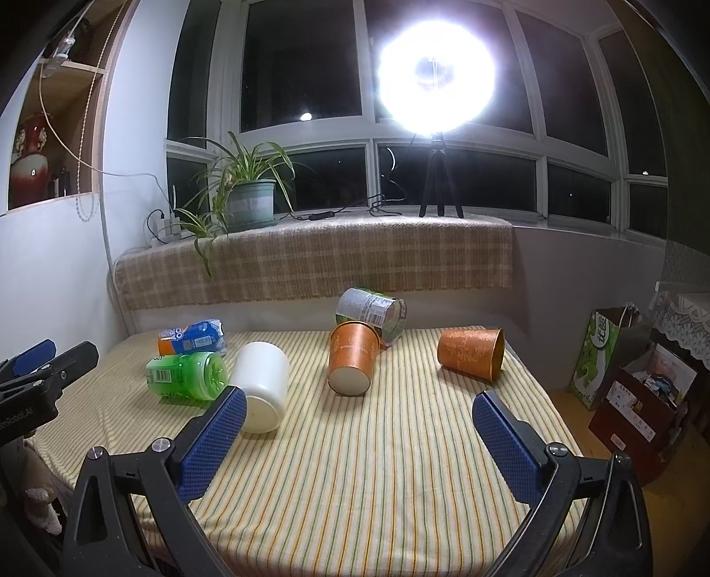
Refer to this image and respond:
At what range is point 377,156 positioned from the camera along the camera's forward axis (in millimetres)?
1094

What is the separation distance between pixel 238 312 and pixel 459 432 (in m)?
0.473

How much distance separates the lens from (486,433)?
91 mm

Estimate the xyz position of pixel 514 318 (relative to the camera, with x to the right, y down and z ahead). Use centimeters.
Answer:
(34.7, 2.3, 53.2)

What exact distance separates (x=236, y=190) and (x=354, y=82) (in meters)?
0.920

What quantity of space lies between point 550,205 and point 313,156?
127.0cm

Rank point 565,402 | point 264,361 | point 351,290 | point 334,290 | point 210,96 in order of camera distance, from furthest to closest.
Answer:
point 210,96 → point 565,402 → point 334,290 → point 351,290 → point 264,361

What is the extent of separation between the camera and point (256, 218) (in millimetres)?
595

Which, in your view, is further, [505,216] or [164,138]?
[505,216]

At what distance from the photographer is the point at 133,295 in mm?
524

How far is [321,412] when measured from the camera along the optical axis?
31.3 cm

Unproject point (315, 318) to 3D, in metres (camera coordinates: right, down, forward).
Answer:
(-0.081, 0.021, 0.535)

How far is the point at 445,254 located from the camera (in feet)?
1.575

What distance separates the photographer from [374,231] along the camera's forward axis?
46.9 centimetres

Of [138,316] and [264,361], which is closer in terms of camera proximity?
[264,361]

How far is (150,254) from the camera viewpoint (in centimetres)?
49.1

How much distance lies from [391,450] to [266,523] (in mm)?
145
